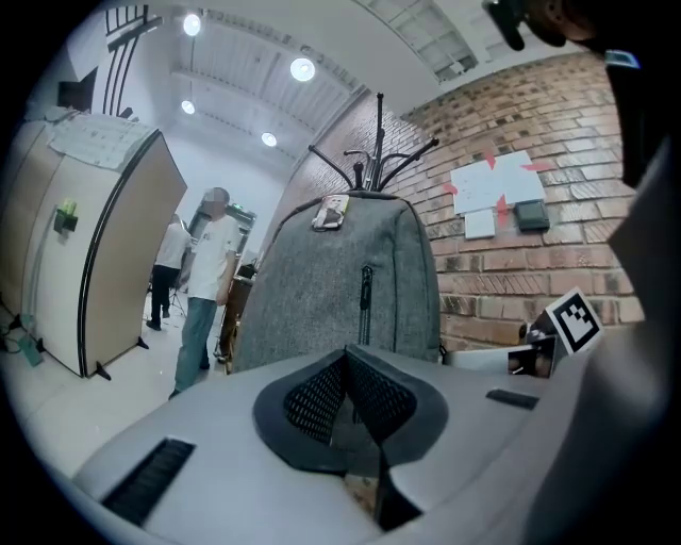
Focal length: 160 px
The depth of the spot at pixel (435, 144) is 11 in.
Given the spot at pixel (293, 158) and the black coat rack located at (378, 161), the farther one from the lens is the spot at pixel (293, 158).
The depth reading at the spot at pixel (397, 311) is 6 in.
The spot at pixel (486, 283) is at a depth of 13 in.
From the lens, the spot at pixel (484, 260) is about 14 in away.
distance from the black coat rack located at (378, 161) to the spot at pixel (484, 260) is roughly 16 in
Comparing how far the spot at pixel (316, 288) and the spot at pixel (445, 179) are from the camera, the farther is the spot at pixel (445, 179).
